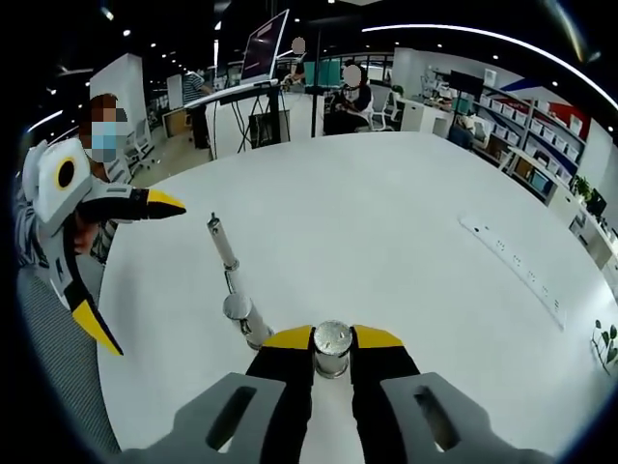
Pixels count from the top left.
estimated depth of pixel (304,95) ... 1.64m.
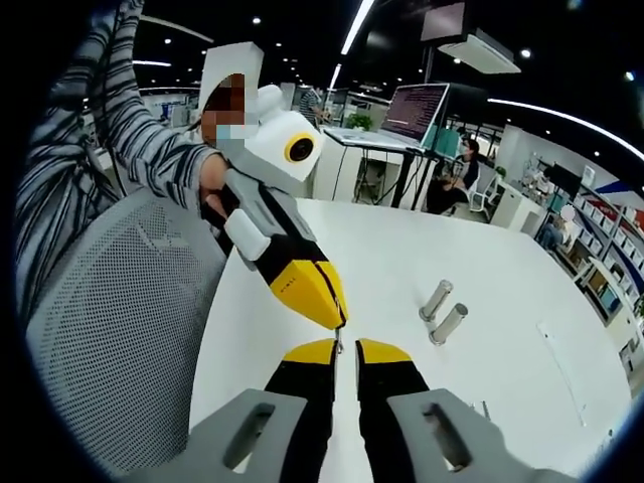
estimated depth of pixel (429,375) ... 0.20m.
